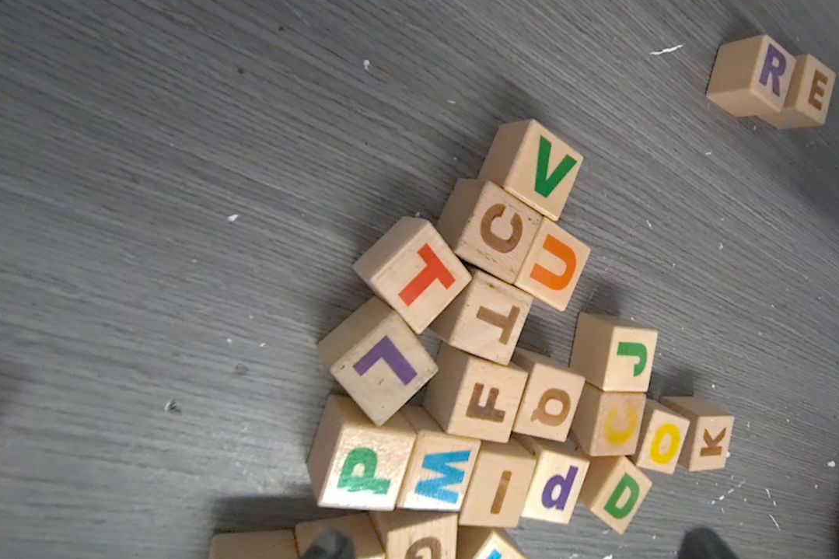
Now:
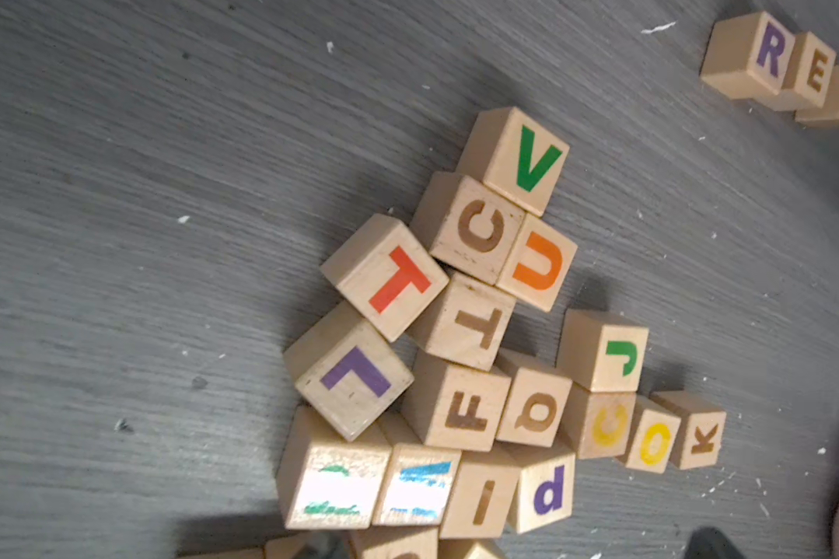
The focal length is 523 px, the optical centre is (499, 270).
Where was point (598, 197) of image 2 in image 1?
[609, 207]
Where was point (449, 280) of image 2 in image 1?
[472, 277]
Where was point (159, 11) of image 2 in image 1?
[219, 31]
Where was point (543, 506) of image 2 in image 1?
[552, 500]
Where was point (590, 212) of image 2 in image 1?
[602, 221]
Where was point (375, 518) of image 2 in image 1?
[399, 500]
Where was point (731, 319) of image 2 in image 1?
[738, 329]
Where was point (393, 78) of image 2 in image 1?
[422, 93]
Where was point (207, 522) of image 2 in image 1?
[243, 501]
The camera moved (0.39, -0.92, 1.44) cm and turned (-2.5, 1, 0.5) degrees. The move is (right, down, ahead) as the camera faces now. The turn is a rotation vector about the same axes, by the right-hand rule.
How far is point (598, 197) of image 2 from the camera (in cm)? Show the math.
Match in image 1: (609, 207)
Lens distortion: small
Corrected for the turn = (609, 207) rotated by (2.5, -1, -0.5) degrees = (600, 183)
Shift in y = 183 − 197 = -14 px
Pixels from centre = 183 − 270 = -87 px
Depth = (focal length × move down − pixels from centre × move ahead) / shift = (523 × (-0.92) − (-87) × 1.44) / (-14) = (-481.16 − (-125.28)) / (-14) = -355.88 / (-14) = 25.4 cm
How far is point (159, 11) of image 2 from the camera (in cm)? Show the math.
Match in image 1: (219, 31)
Lens distortion: small, but non-square pixels can throw off triangulation
Depth by eye ≈ 15.5 cm
